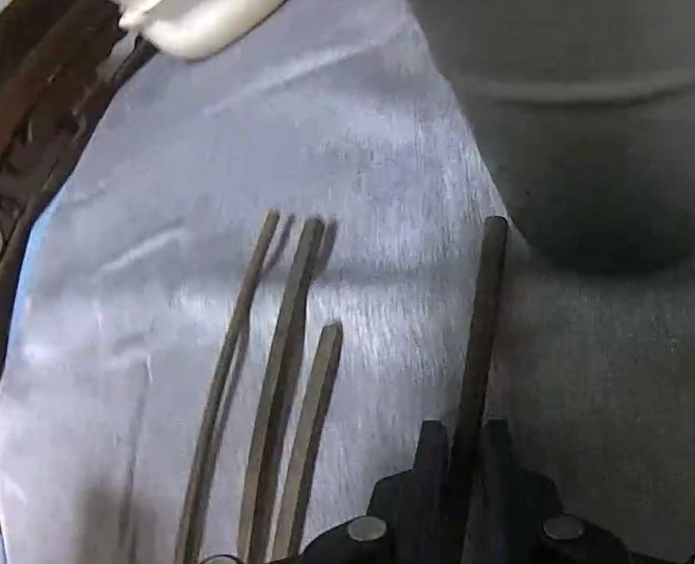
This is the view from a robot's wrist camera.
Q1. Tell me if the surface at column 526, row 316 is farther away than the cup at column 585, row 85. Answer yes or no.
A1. Yes

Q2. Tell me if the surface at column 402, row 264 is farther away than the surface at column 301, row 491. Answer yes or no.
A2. Yes

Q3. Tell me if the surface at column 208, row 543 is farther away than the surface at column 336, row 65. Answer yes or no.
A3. No

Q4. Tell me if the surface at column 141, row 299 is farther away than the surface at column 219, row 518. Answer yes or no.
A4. Yes

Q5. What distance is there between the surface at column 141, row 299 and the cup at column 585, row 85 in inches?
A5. 9 inches

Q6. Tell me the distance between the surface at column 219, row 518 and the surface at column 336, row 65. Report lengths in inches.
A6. 9 inches

